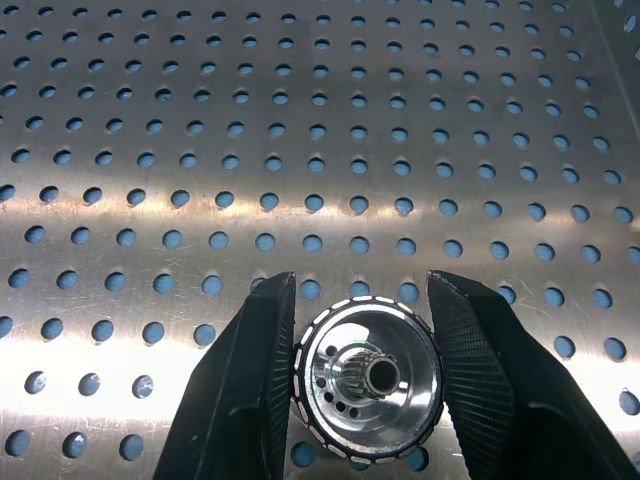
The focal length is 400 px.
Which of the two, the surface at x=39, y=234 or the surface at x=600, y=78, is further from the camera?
The surface at x=600, y=78
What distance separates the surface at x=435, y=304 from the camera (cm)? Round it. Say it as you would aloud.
Ten centimetres
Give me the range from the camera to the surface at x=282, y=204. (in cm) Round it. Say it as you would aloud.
Sixteen centimetres
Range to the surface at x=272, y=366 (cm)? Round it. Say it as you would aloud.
Seven centimetres
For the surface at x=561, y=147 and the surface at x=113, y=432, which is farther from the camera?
The surface at x=561, y=147
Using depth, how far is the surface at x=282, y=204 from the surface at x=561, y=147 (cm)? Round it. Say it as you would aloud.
Thirteen centimetres
